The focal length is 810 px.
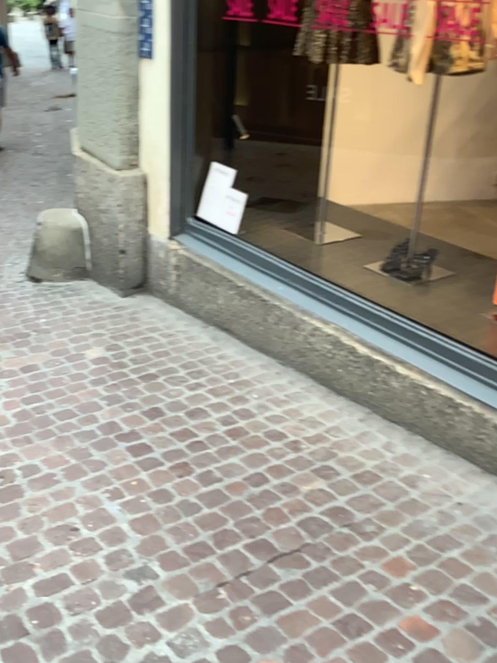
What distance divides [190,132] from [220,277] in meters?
0.82

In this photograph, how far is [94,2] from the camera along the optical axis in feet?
14.2

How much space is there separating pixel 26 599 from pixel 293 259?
227 cm

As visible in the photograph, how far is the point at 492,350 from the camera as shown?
2980mm

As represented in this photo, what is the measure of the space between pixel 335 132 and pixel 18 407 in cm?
251

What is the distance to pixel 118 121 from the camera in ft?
14.7

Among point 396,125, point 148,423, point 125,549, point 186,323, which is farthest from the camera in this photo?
point 396,125

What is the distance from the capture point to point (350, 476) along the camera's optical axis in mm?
2883

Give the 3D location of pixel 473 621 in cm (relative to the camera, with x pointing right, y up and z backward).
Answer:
(61, -79, -219)

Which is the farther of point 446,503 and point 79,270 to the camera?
point 79,270

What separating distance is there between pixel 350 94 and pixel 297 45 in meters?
1.18

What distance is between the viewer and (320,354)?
3.52 m

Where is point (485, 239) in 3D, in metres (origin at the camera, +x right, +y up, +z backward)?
(1.28, 0.50, -4.42)

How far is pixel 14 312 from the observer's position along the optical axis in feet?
14.5

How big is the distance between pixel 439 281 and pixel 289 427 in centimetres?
104

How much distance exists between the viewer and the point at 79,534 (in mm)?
2567

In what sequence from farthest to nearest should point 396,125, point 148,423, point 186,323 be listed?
point 396,125 > point 186,323 > point 148,423

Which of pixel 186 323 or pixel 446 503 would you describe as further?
pixel 186 323

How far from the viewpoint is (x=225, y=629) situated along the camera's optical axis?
7.14 ft

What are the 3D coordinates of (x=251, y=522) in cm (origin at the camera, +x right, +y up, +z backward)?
(1, -62, -263)

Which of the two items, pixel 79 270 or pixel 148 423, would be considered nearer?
pixel 148 423

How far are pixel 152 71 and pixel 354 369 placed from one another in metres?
1.94

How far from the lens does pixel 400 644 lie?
6.95ft
